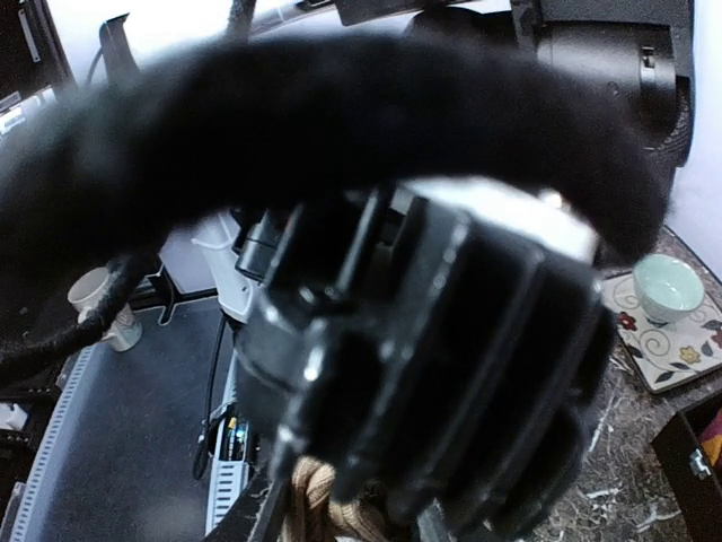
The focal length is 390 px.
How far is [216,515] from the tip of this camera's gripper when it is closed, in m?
0.398

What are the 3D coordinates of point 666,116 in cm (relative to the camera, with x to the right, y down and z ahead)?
(9.2, -4.5, 8.0)

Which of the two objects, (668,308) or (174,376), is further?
(174,376)

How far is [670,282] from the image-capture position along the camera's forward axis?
437mm

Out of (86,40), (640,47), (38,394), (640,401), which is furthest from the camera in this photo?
(38,394)

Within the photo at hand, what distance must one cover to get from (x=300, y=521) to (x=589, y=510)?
38.9 centimetres

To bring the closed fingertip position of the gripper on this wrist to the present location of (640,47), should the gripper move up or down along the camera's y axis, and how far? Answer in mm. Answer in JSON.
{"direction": "up", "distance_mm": 118}

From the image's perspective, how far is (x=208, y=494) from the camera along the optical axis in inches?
15.64

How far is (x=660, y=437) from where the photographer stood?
0.308m

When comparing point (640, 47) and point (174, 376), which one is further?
point (174, 376)

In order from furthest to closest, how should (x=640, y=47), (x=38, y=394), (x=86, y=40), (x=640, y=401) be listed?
(x=38, y=394) → (x=86, y=40) → (x=640, y=401) → (x=640, y=47)

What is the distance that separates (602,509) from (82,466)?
0.691 meters

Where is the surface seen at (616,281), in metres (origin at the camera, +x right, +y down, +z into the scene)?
(0.418, 0.016, 0.509)

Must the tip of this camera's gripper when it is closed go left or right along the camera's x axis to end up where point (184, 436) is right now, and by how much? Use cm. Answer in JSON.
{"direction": "left", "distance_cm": 23.0}

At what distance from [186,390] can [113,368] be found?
18.9 cm

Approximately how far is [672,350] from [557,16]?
20.36 inches

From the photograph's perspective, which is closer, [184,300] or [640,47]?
[640,47]

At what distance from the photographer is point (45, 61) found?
0.402 metres

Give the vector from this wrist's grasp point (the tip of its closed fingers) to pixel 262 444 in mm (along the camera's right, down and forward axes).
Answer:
(-111, 165, 354)

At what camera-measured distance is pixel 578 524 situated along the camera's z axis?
0.291 m

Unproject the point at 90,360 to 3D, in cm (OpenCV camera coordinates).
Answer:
(-50.4, 17.3, 62.3)

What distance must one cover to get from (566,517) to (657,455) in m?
0.135

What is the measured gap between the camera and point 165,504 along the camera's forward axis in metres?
0.390

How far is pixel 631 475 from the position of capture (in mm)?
308

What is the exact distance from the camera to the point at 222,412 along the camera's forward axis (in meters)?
0.494

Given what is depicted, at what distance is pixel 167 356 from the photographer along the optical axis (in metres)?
0.597

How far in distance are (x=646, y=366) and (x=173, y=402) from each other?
67.0 centimetres
